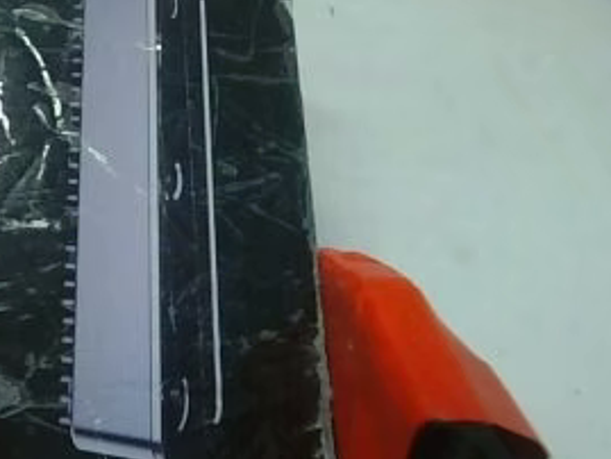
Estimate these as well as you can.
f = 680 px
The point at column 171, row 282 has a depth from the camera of 11.4 centimeters.
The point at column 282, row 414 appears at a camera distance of 10.8 centimeters.
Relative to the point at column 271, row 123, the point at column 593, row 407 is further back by 3.4 centimeters.
